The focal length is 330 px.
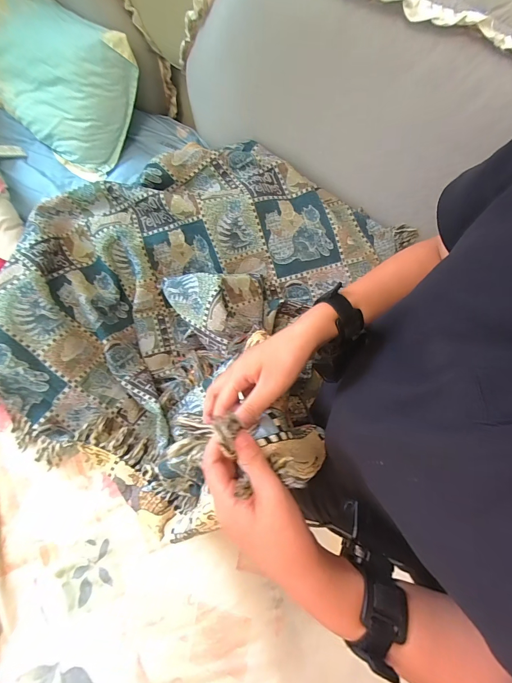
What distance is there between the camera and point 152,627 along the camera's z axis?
627 millimetres

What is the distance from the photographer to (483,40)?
0.418m

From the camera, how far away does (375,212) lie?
0.788m

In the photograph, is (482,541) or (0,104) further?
(0,104)

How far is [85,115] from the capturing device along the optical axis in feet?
2.791

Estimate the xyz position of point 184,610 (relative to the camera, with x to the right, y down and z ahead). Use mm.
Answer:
(-118, 451, 636)

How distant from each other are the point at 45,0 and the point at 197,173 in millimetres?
644

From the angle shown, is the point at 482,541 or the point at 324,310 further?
the point at 324,310

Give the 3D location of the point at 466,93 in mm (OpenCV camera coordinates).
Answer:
(343, -406, 463)

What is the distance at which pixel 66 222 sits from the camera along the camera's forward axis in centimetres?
78.7

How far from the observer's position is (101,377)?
72.2 cm

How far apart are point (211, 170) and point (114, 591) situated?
2.855 feet

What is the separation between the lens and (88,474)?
709 millimetres

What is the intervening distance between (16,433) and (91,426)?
0.172 m

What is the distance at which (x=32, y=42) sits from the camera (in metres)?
0.793

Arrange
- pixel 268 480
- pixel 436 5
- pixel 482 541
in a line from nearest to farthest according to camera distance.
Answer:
pixel 482 541 < pixel 268 480 < pixel 436 5

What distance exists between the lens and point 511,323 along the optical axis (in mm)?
160

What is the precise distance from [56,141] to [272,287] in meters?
0.790

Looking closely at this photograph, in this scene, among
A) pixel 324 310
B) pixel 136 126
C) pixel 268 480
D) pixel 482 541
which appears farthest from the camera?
pixel 136 126

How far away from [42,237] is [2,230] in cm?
16.4

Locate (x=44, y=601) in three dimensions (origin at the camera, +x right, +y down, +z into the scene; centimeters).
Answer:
(-36.7, 44.5, 66.5)

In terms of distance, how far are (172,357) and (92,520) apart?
340mm

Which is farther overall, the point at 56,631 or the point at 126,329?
the point at 126,329
